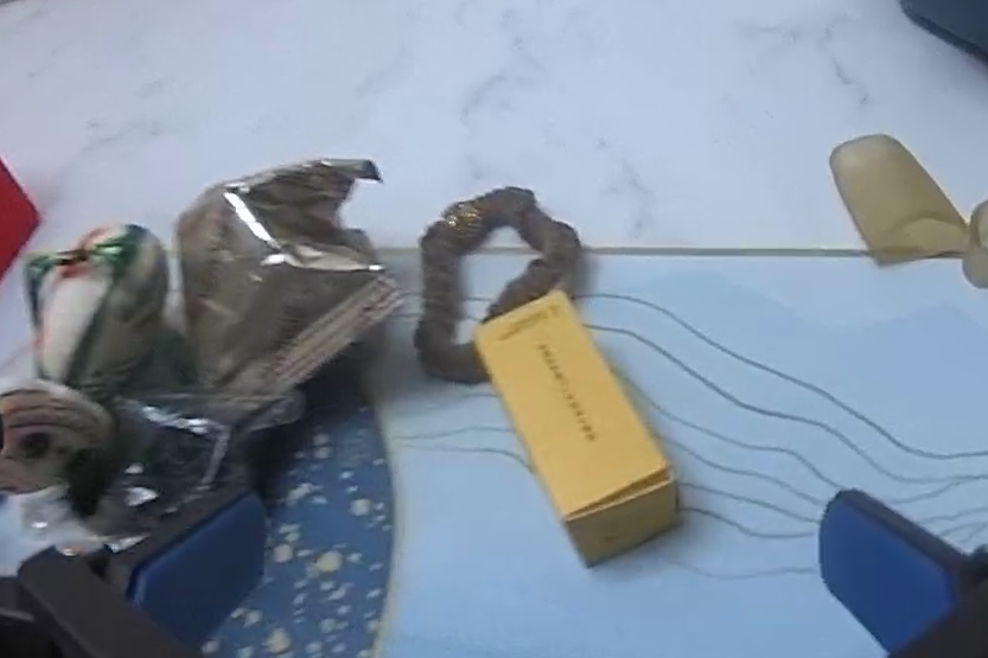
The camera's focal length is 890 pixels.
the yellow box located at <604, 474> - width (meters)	0.030
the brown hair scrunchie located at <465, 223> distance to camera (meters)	0.319
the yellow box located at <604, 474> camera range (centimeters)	21.6
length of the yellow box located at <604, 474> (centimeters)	7.5
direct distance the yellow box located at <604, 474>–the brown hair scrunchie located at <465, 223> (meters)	0.132
